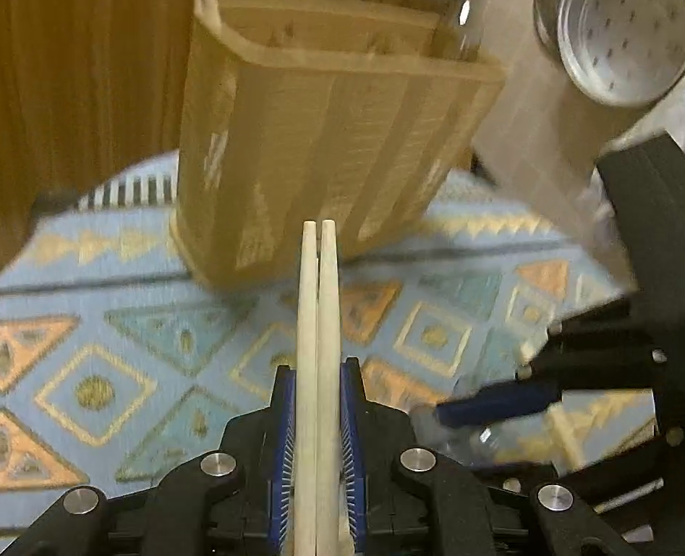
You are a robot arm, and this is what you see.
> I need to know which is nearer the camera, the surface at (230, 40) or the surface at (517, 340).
surface at (230, 40)
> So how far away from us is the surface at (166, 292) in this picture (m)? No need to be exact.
0.24
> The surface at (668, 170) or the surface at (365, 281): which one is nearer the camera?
surface at (668, 170)
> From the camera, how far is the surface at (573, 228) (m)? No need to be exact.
0.73
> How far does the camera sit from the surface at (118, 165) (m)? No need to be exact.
1.06
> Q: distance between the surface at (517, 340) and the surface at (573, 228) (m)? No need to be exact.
0.52
